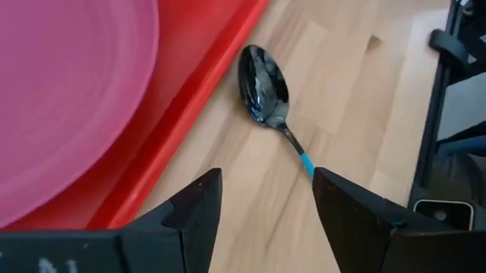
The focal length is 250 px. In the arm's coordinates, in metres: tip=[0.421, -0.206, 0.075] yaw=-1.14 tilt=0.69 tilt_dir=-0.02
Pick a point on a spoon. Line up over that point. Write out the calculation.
Spoon: pixel (263, 91)
Spot straight below the gripper: (225, 190)
Offset right in the image ≈ 0.022 m
Offset up in the image ≈ 0.070 m
Image right, in the arm's axes = (cos(yaw), sin(yaw)) = (cos(-1.14), sin(-1.14)) = (0.418, -0.909)
Image up, in the arm's axes = (-sin(yaw), cos(yaw)) = (0.909, 0.418)
Move = offset right * image right + offset up * image up = 0.022 * (0.418, -0.909) + 0.070 * (0.909, 0.418) = (0.073, 0.009) m
New position = tip + move = (0.421, -0.206) + (0.073, 0.009) = (0.494, -0.197) m
Length of the move = sqrt(0.073^2 + 0.009^2) = 0.074 m
Lined up before the move (within 0.02 m)? 0.074 >= 0.02, so no
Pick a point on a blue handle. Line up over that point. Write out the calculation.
Blue handle: pixel (304, 158)
Spot straight below the gripper: (225, 190)
Offset right in the image ≈ 0.061 m
Offset up in the image ≈ 0.025 m
Image right, in the arm's axes = (cos(yaw), sin(yaw)) = (cos(-1.14), sin(-1.14)) = (0.418, -0.909)
Image up, in the arm's axes = (-sin(yaw), cos(yaw)) = (0.909, 0.418)
Move = offset right * image right + offset up * image up = 0.061 * (0.418, -0.909) + 0.025 * (0.909, 0.418) = (0.048, -0.045) m
New position = tip + move = (0.421, -0.206) + (0.048, -0.045) = (0.469, -0.251) m
Length of the move = sqrt(0.048^2 + (-0.045)^2) = 0.066 m
Lined up before the move (within 0.02 m)? 0.066 >= 0.02, so no
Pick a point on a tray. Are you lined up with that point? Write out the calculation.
Tray: pixel (206, 26)
Spot straight below the gripper: (225, 190)
Offset right in the image ≈ -0.019 m
Offset up in the image ≈ 0.129 m
Image right, in the arm's axes = (cos(yaw), sin(yaw)) = (cos(-1.14), sin(-1.14)) = (0.418, -0.909)
Image up, in the arm's axes = (-sin(yaw), cos(yaw)) = (0.909, 0.418)
Move = offset right * image right + offset up * image up = -0.019 * (0.418, -0.909) + 0.129 * (0.909, 0.418) = (0.109, 0.071) m
New position = tip + move = (0.421, -0.206) + (0.109, 0.071) = (0.530, -0.135) m
Length of the move = sqrt(0.109^2 + 0.071^2) = 0.130 m
Lined up (within 0.02 m)? 0.130 >= 0.02, so no
